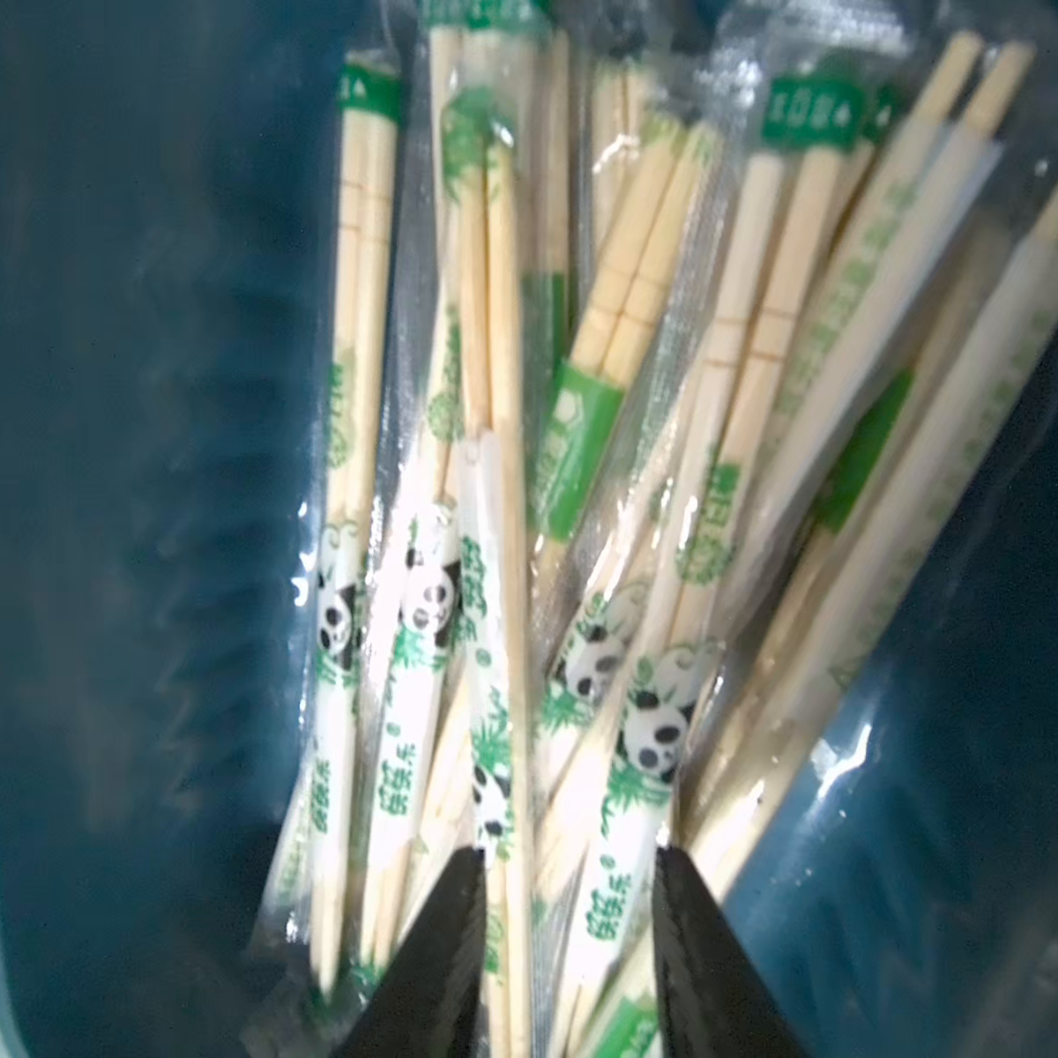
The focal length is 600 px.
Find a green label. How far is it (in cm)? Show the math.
Location: (586, 402)
Edges: (544, 532), (594, 378)
Size in pixels = √((594 − 544)² + (532 − 378)²) = 162 px
Real size ≈ 2.5 cm
Distance from the camera = focal length × real size / size in pixels = 600 × 2.5 / 162 = 9.3 cm
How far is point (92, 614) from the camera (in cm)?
9.7
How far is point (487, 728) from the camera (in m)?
0.108
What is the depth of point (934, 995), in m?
0.101
